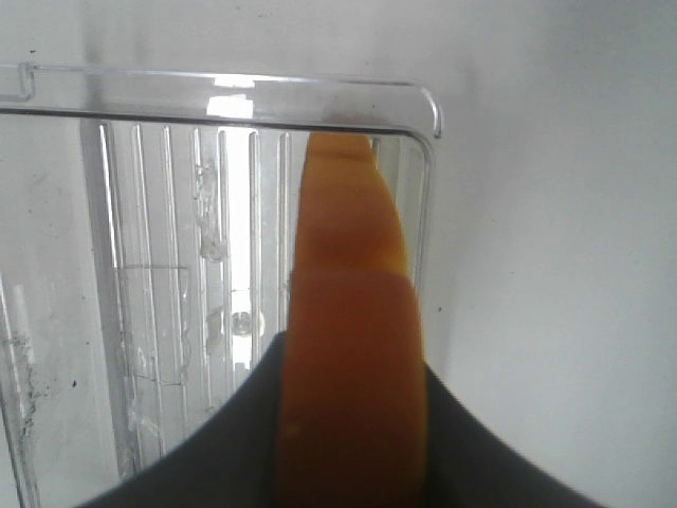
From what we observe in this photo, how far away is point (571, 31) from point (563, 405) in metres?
0.143

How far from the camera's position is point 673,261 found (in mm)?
195

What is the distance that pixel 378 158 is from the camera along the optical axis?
0.627ft

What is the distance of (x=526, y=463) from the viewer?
0.070 meters

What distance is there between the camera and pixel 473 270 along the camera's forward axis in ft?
0.666

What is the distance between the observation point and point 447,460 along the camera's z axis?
2.76 inches

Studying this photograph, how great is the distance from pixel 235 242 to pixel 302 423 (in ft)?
0.469

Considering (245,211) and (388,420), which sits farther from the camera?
(245,211)

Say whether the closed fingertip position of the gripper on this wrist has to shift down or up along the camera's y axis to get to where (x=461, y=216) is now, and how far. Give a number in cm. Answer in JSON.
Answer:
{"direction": "up", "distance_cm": 3.8}

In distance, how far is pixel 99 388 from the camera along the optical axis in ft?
0.768

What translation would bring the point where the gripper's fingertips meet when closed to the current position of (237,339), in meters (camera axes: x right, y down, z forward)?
(-0.042, 0.012, 0.099)

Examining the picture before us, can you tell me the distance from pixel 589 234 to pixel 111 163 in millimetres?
180

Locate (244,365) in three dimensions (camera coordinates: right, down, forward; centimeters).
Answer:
(-3.9, 5.5, 22.3)

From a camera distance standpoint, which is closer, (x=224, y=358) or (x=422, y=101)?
(x=422, y=101)

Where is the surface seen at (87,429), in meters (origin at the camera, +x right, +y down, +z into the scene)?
(-0.114, 0.088, 0.242)

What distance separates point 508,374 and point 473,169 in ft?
0.280

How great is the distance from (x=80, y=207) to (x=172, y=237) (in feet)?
0.122

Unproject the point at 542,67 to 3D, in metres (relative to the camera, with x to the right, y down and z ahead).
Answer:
(0.068, -0.056, 0.179)

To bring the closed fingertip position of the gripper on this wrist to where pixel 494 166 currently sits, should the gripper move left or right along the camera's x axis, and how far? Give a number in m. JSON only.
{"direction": "right", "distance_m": 0.056}

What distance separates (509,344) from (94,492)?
204mm

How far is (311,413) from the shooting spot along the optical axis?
71mm

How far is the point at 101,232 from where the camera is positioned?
8.26 inches

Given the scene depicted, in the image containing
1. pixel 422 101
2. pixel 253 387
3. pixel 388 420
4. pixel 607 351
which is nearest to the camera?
pixel 388 420

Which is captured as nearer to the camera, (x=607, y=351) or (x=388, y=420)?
(x=388, y=420)

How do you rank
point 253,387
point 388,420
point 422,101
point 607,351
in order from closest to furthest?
point 388,420 → point 253,387 → point 422,101 → point 607,351

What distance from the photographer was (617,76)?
17.8cm

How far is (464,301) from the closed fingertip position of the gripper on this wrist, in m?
0.100
